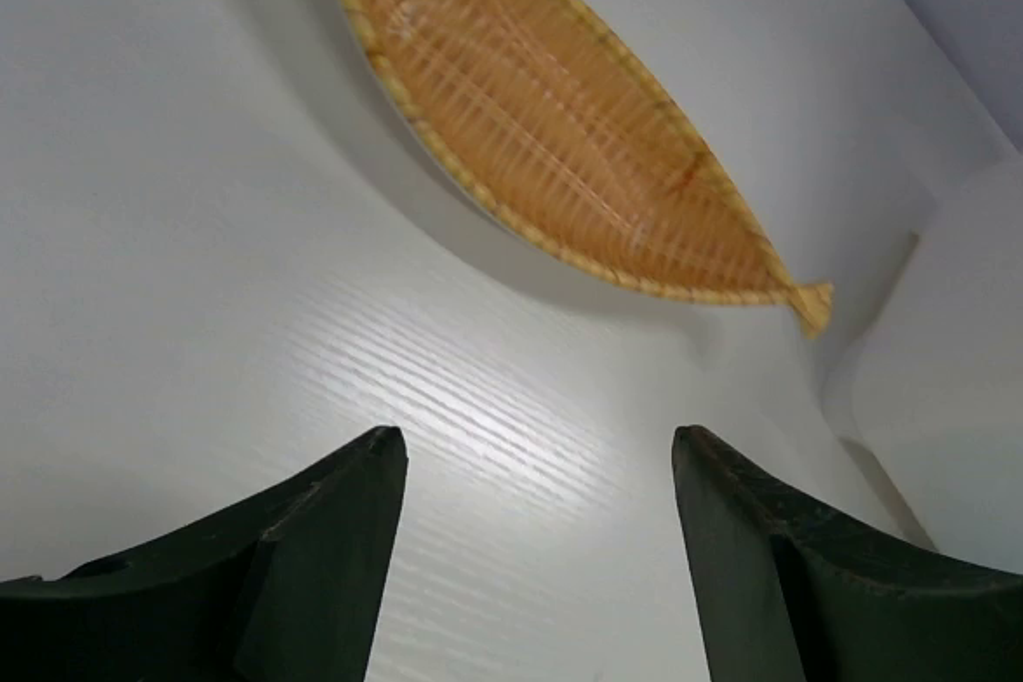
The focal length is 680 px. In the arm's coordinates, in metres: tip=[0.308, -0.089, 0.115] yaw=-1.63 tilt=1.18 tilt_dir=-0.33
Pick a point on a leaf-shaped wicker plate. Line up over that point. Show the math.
Leaf-shaped wicker plate: pixel (515, 84)
Going straight down, the gripper lands at: (376, 464)
Error right in the picture ≈ 0.045 m
Error up in the picture ≈ 0.156 m
Picture right, in the arm's axes = (cos(yaw), sin(yaw)) = (cos(-1.63), sin(-1.63)) = (-0.059, -0.998)
Picture up, in the arm's axes = (-sin(yaw), cos(yaw)) = (0.998, -0.059)
Move = error right * picture right + error up * picture up = 0.045 * (-0.059, -0.998) + 0.156 * (0.998, -0.059) = (0.153, -0.054) m
Goal = tip + move = (0.308, -0.089) + (0.153, -0.054) = (0.461, -0.143) m
Distance to move = sqrt(0.153^2 + (-0.054)^2) = 0.162 m
Lined up already (within 0.02 m)? 0.162 >= 0.02, so no
